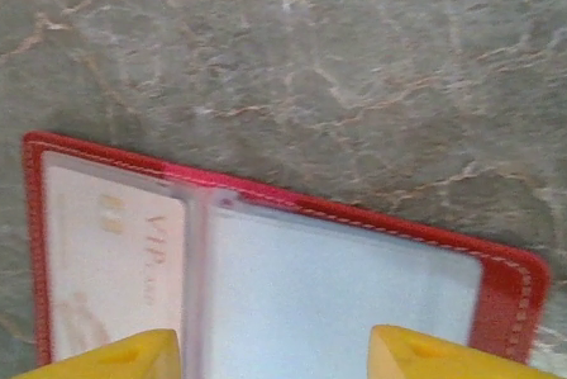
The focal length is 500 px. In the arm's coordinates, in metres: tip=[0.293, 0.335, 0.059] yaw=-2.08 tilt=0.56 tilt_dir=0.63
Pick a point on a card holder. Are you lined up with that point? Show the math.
Card holder: at (271, 280)
Where the gripper would land: (342, 274)
Gap right in the image: about -0.020 m
Gap up in the image: about -0.005 m
Image right, in the arm's axes = (cos(yaw), sin(yaw)) = (cos(-2.08), sin(-2.08)) = (-0.487, -0.873)
Image up, in the arm's axes = (-sin(yaw), cos(yaw)) = (0.873, -0.487)
Move = gap right * image right + gap up * image up = -0.020 * (-0.487, -0.873) + (-0.005) * (0.873, -0.487) = (0.005, 0.020) m
New position = tip + move = (0.293, 0.335) + (0.005, 0.020) = (0.298, 0.355) m
Distance to move = sqrt(0.005^2 + 0.020^2) = 0.021 m
Lined up (within 0.02 m)? 0.021 >= 0.02, so no
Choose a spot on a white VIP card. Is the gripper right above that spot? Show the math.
White VIP card: at (114, 235)
Where the gripper would land: (342, 274)
Gap right in the image: about -0.076 m
Gap up in the image: about -0.003 m
Image right, in the arm's axes = (cos(yaw), sin(yaw)) = (cos(-2.08), sin(-2.08)) = (-0.487, -0.873)
Image up, in the arm's axes = (-sin(yaw), cos(yaw)) = (0.873, -0.487)
Move = gap right * image right + gap up * image up = -0.076 * (-0.487, -0.873) + (-0.003) * (0.873, -0.487) = (0.034, 0.068) m
New position = tip + move = (0.293, 0.335) + (0.034, 0.068) = (0.327, 0.403) m
Distance to move = sqrt(0.034^2 + 0.068^2) = 0.076 m
Lined up (within 0.02 m)? 0.076 >= 0.02, so no
